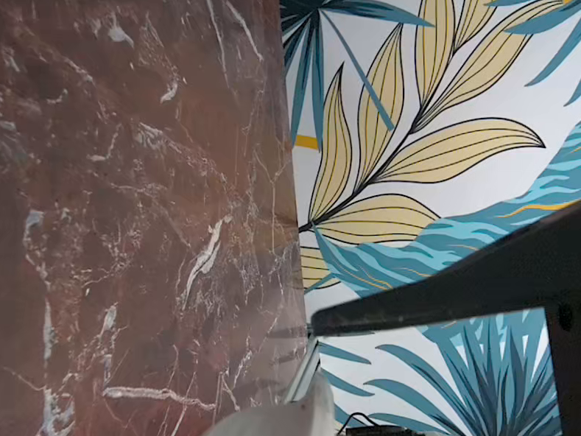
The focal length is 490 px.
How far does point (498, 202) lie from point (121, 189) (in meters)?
0.610

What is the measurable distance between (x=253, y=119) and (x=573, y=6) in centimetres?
46.6

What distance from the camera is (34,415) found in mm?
174

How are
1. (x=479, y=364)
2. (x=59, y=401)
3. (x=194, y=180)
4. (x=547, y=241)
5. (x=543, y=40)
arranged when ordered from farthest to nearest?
(x=479, y=364) → (x=543, y=40) → (x=194, y=180) → (x=59, y=401) → (x=547, y=241)

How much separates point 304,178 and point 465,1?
31.1cm

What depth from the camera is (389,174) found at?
0.759 metres

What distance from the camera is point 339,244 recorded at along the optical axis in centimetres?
78.0

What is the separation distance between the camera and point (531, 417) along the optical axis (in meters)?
0.751

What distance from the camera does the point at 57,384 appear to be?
0.189 metres

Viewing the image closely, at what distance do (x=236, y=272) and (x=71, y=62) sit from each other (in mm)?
238

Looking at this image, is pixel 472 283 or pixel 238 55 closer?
pixel 472 283

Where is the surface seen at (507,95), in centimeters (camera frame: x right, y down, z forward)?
(29.2, -15.1, 72.2)

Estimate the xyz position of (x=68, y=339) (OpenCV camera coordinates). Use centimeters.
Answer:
(-9.5, 4.9, 20.0)

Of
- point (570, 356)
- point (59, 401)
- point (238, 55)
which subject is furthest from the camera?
point (238, 55)

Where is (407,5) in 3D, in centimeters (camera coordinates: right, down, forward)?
(15.9, -27.2, 74.0)

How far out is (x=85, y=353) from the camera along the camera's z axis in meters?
0.210

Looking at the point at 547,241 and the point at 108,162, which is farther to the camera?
the point at 108,162

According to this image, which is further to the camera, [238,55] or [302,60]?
[302,60]

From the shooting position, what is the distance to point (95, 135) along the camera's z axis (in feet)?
0.772

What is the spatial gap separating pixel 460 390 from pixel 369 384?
13.7 cm

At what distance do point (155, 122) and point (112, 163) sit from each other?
59 millimetres

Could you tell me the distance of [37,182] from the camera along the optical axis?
0.630 ft

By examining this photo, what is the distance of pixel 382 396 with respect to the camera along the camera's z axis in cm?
79.2
